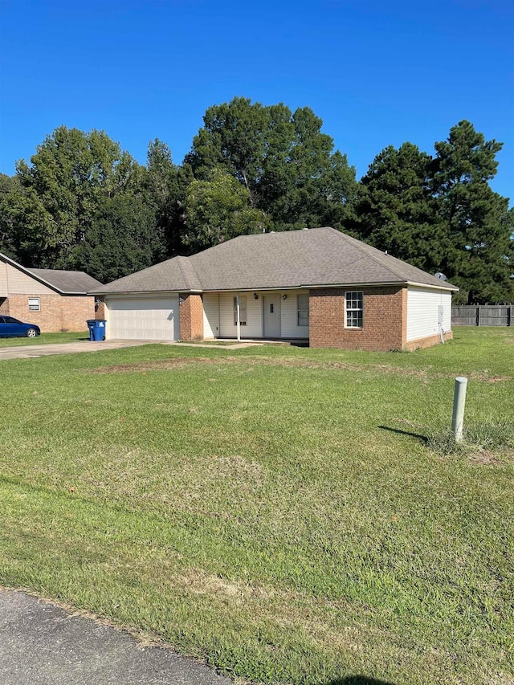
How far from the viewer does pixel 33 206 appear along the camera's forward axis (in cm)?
4809

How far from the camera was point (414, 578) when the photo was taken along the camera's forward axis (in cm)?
358

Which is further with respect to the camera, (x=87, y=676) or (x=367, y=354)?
(x=367, y=354)

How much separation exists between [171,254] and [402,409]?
41.7 m

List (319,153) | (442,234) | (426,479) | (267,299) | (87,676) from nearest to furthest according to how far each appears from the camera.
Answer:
(87,676)
(426,479)
(267,299)
(442,234)
(319,153)

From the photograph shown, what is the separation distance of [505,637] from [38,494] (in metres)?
4.39

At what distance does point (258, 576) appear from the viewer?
362 cm

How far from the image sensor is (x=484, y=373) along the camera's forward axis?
1236 cm

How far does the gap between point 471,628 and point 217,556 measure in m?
1.85

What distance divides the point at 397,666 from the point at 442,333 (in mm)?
22622

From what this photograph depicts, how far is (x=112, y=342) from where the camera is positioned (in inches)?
935

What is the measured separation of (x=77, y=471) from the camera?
580cm

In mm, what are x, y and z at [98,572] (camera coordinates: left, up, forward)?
(1175, -1708, 3654)

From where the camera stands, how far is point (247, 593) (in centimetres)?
340

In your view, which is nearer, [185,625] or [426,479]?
[185,625]

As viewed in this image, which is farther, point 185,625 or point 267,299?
point 267,299

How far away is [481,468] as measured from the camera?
18.5 ft

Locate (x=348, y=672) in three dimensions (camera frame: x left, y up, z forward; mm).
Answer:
(-495, -1778, 2656)

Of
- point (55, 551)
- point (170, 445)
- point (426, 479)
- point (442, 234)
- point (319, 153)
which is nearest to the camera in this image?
point (55, 551)

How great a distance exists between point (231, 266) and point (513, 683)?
912 inches

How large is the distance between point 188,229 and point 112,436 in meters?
38.5

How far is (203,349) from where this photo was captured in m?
18.8

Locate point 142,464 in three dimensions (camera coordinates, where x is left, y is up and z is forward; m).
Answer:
(1.39, -1.48, 5.98)
